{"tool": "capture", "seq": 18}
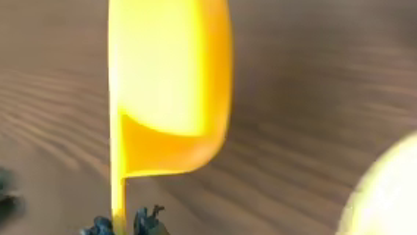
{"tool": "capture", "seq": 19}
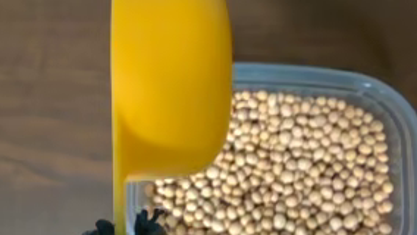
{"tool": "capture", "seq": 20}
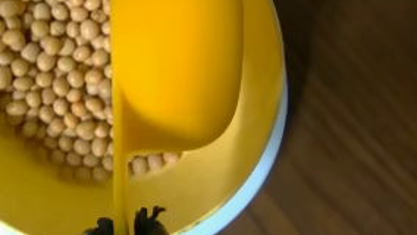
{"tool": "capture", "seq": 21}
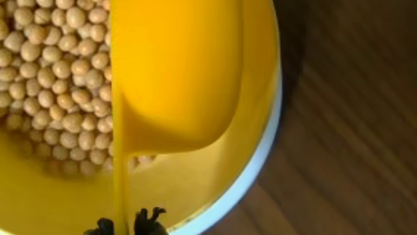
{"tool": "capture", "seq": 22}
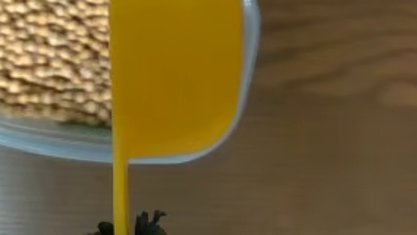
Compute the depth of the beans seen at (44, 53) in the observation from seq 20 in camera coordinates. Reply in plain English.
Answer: It's about 17.5 cm away.
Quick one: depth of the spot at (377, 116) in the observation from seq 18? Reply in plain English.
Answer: About 29.3 cm from the camera.
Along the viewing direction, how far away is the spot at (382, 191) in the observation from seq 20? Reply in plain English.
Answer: 25.6 cm or so.
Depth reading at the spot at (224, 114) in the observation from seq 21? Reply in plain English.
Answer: Looks like 10.4 cm.
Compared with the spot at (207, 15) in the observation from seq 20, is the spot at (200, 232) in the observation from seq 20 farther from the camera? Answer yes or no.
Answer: yes
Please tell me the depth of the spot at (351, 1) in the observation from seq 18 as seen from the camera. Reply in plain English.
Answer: 33.2 cm.
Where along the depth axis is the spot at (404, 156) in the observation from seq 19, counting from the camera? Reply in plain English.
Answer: 27.5 cm.
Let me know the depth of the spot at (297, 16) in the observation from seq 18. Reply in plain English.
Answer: Around 35.0 cm.
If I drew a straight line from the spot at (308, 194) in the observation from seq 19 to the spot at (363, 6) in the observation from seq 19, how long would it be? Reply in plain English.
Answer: ~15.0 cm
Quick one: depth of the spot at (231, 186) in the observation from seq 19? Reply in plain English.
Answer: The depth is 29.0 cm.
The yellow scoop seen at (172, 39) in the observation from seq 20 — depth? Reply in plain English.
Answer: That's 9.7 cm.
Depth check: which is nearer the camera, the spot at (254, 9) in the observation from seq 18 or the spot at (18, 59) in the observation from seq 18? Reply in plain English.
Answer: The nearer one is the spot at (254, 9) in the observation from seq 18.
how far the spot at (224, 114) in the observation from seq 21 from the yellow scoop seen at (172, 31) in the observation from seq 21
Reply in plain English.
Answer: I'd say 2.1 cm.
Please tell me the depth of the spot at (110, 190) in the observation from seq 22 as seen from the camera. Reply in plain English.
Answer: Somewhere near 33.6 cm.
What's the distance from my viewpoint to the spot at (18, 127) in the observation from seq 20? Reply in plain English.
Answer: Close to 17.9 cm.
